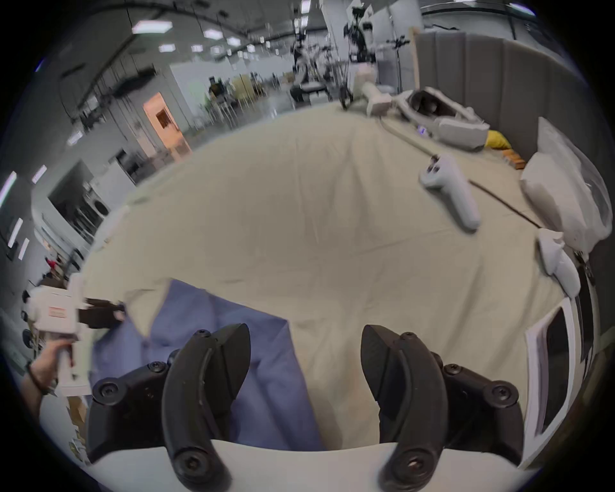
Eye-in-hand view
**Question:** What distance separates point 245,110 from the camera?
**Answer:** 3982 millimeters

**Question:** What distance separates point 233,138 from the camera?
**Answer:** 590 millimeters

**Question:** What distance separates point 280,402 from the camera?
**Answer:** 113 millimeters

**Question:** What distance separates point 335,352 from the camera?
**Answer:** 134 millimeters

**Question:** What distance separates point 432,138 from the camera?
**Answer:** 297 millimeters

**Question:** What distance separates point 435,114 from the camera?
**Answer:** 345 millimeters

